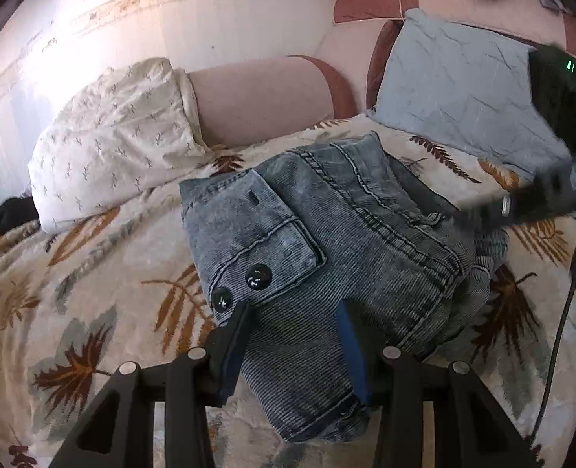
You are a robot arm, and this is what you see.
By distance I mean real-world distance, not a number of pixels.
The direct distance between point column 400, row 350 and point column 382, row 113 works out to 60 centimetres.
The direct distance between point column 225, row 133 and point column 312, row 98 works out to 23 centimetres.
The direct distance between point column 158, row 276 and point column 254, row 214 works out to 13 centimetres.
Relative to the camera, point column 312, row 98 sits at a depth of 53 centimetres.
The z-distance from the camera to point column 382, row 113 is 52 centimetres.
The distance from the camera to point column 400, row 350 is 7 centimetres.
